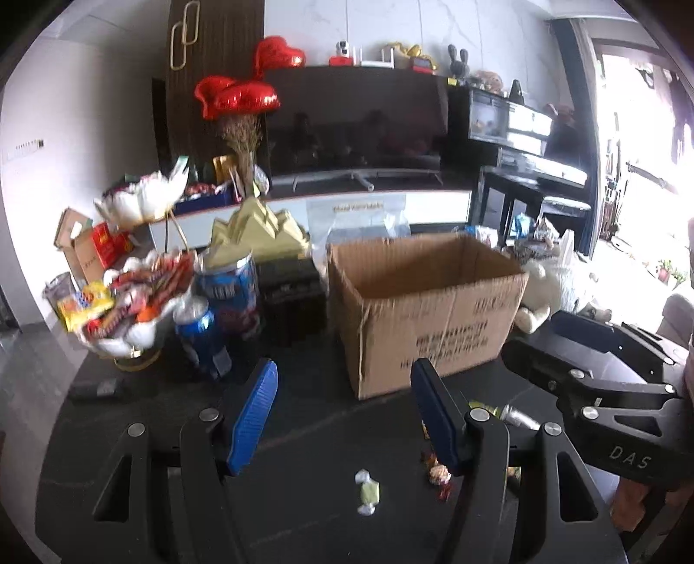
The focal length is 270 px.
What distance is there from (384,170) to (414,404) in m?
1.619

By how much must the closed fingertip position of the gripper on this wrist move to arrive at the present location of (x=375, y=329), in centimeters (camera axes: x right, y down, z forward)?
(3.1, -0.1, 12.5)

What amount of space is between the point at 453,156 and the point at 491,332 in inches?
68.70

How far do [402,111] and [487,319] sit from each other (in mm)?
1626

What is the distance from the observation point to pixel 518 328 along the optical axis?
0.420 meters

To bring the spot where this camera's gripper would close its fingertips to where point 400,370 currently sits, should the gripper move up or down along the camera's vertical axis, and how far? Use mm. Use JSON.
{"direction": "down", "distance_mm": 55}

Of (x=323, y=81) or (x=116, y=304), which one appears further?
(x=323, y=81)

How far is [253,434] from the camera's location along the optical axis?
0.077 meters

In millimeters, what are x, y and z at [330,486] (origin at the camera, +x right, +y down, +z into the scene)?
(-14, 206, 234)

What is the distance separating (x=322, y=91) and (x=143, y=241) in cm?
218.4

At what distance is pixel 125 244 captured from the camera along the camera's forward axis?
1.901 m

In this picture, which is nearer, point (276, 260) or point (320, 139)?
point (276, 260)

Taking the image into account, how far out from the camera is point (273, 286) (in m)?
0.422

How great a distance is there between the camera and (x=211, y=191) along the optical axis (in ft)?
4.132

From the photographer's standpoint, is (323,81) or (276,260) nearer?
(276,260)

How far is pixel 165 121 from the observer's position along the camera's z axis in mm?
2426

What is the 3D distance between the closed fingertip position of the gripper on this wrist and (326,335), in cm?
30.6

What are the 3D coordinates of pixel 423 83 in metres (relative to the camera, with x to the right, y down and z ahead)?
(0.512, -1.360, 1.260)

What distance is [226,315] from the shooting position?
379 mm

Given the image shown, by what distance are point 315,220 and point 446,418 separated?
474 mm

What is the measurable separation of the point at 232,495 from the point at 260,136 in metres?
1.645

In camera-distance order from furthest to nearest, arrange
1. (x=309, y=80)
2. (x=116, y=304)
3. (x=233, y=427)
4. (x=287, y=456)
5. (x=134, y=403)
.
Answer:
(x=309, y=80), (x=116, y=304), (x=134, y=403), (x=287, y=456), (x=233, y=427)

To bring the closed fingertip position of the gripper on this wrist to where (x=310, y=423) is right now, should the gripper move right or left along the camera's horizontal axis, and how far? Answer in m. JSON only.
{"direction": "left", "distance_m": 0.041}

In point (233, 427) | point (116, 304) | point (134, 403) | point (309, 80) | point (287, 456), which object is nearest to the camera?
point (233, 427)

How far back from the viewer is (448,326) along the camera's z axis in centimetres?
28.2

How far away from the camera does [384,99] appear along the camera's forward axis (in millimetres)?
1314

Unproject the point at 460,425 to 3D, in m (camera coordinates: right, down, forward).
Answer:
(0.035, 0.039, 0.068)
